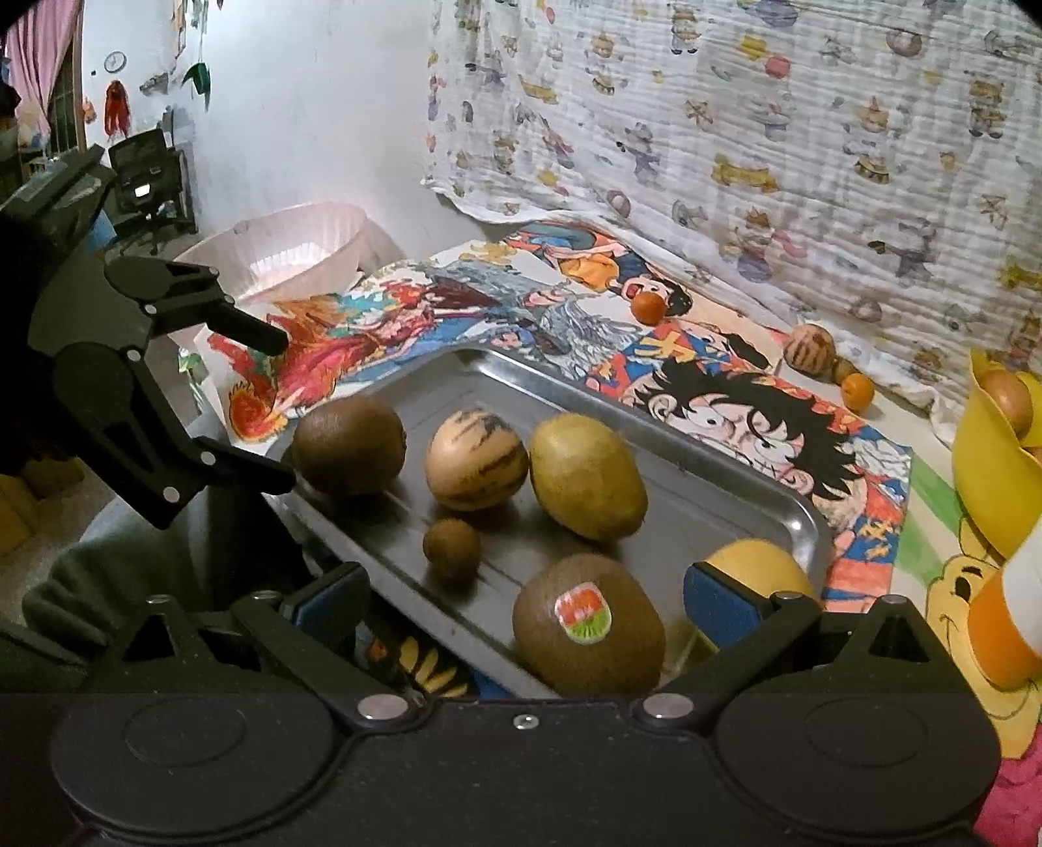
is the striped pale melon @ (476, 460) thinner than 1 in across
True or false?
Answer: False.
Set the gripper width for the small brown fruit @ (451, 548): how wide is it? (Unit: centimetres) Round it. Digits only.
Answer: 3
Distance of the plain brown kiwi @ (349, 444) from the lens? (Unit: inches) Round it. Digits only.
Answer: 10
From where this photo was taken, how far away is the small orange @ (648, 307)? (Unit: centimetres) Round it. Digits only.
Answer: 44
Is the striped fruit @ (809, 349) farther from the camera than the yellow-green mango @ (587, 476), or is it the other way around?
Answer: striped fruit
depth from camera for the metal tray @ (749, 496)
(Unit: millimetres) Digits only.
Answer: 286
